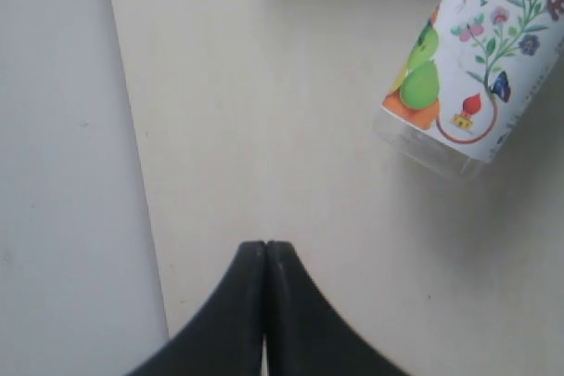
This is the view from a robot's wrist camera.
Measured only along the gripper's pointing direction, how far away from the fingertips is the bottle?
112 millimeters
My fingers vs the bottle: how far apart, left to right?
Right by 99 millimeters
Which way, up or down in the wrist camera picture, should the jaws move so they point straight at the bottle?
Up
